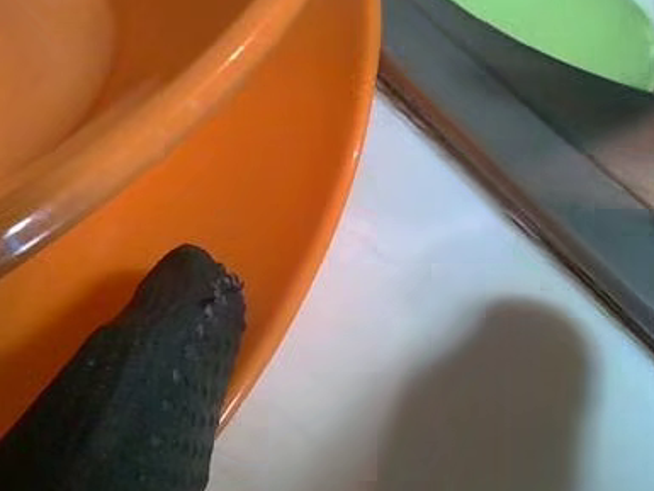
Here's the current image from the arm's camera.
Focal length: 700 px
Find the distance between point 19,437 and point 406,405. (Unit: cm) 6.3 centimeters
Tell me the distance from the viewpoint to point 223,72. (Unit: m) 0.067 meters
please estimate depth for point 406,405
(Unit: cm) 11.2 centimeters
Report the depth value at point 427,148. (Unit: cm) 14.2 centimeters
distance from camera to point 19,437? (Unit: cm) 6.4 centimeters
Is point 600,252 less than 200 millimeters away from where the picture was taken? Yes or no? yes
